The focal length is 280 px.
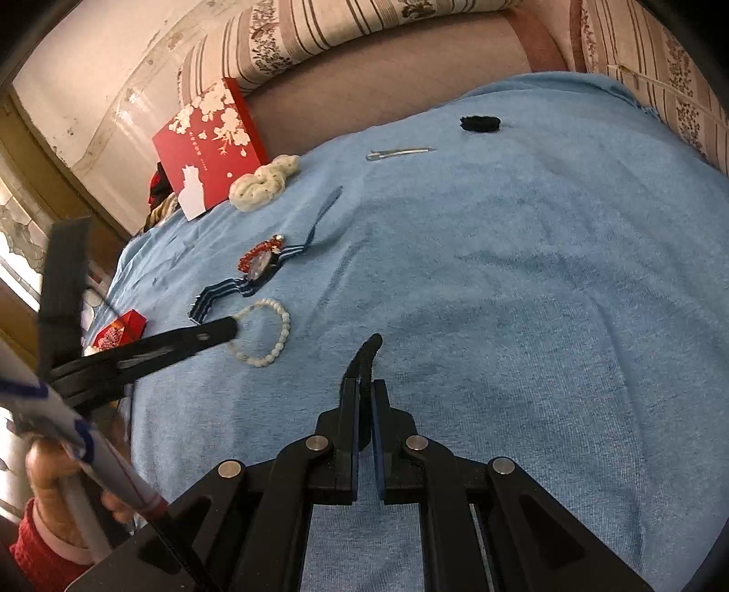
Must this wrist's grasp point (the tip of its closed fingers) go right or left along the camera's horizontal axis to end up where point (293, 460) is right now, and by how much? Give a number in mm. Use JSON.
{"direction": "left", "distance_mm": 20}

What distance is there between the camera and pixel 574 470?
81 millimetres

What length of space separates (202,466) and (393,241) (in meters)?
0.226

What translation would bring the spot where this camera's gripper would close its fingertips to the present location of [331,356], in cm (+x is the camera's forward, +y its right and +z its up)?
(4.7, -2.0, 1.0)

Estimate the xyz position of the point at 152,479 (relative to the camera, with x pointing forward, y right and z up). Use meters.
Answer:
(0.172, -0.194, -0.154)

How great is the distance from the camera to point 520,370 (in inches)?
4.76

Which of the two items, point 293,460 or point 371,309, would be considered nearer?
point 293,460

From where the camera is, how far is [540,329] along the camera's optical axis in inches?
4.95

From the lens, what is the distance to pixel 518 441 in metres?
0.103

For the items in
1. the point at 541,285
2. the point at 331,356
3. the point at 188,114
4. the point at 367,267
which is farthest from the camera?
the point at 188,114

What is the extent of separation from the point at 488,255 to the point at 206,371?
24.4 centimetres

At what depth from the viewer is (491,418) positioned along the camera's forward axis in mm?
115

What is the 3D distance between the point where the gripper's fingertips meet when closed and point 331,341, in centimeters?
6.0

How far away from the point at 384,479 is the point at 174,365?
0.275 m

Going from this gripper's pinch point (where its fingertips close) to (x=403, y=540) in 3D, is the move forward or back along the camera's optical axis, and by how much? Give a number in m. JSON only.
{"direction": "back", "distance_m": 0.033}

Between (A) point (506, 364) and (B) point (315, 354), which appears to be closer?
(A) point (506, 364)

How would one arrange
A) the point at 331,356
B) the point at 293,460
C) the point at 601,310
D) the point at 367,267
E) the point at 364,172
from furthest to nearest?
the point at 364,172
the point at 367,267
the point at 331,356
the point at 601,310
the point at 293,460

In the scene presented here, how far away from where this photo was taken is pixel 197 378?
221mm

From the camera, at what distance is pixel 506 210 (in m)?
0.176

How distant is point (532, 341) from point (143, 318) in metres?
0.482

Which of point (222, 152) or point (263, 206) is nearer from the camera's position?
point (263, 206)

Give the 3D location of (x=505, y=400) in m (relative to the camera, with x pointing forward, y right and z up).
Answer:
(0.117, 0.069, -0.041)

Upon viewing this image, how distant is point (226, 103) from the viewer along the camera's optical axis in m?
0.353

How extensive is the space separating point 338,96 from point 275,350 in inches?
18.74

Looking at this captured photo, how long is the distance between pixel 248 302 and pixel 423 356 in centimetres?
17.4

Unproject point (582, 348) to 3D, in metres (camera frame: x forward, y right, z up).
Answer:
(0.109, 0.112, -0.017)

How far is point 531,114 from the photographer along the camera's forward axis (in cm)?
23.7
